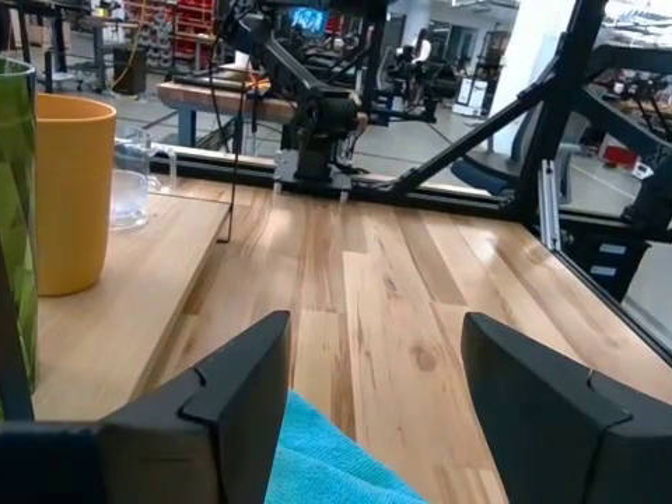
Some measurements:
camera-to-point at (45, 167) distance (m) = 0.27
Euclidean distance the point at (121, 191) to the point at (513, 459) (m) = 0.41
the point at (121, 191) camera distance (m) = 0.41
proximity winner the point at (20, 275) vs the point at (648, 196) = point at (20, 275)
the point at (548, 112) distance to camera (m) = 0.71
